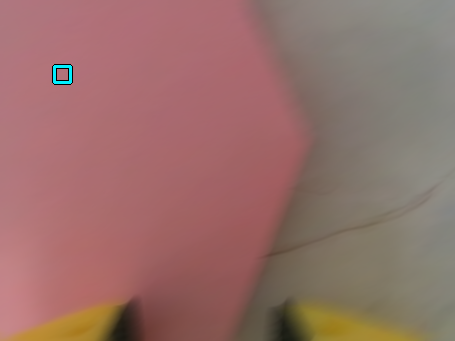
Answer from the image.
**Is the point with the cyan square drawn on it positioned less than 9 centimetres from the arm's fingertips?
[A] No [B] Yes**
B

